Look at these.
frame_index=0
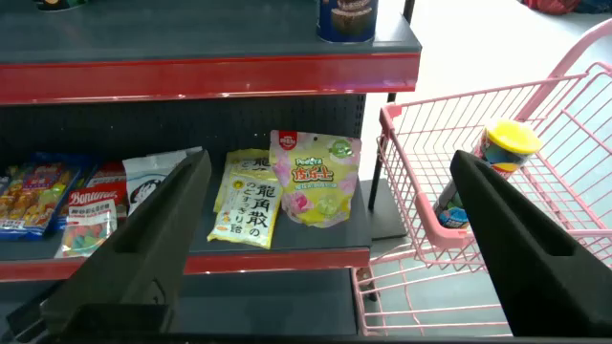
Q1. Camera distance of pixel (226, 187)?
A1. 71.5 cm

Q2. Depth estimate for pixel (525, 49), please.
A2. 244.2 cm

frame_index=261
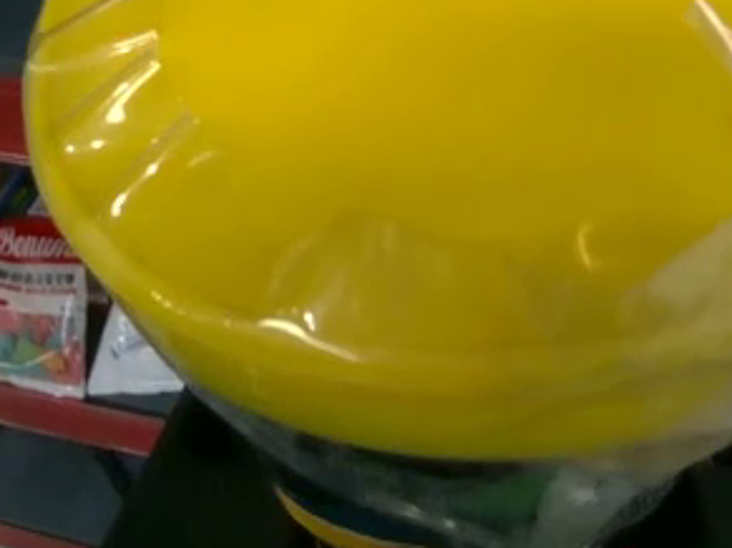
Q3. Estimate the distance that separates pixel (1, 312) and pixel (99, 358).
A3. 10.7 cm

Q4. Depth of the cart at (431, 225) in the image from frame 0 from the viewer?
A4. 41.6 cm

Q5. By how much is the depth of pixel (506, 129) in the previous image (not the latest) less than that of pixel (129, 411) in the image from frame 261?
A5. 32.7 cm

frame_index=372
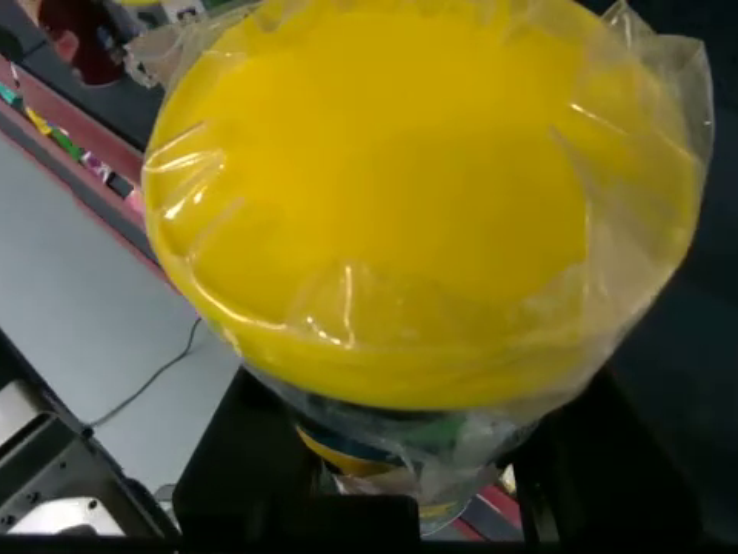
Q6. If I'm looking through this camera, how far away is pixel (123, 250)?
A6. 148.6 cm

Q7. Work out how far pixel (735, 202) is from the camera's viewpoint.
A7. 35.1 cm

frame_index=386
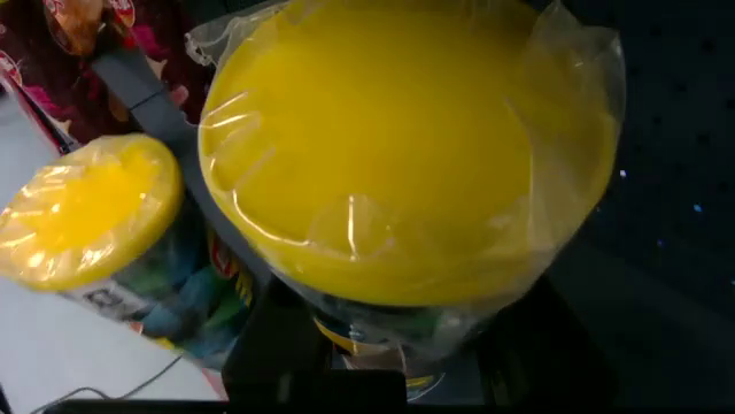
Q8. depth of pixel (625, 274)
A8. 31.6 cm

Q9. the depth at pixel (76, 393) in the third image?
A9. 131.7 cm

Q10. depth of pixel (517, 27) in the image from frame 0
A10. 263.7 cm

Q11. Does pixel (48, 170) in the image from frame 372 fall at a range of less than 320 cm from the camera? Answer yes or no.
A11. yes

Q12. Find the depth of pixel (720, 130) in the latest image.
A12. 21.8 cm

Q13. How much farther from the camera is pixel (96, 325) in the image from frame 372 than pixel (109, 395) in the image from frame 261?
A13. 66.5 cm

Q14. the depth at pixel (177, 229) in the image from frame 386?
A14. 13.9 cm

